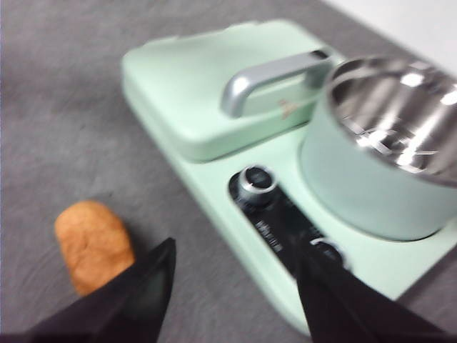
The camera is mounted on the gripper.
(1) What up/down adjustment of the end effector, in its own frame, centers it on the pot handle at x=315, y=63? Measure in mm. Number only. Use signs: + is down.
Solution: -55
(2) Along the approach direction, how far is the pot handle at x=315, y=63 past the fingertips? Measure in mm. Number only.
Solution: 230
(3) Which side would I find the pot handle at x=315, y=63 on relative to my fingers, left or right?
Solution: right
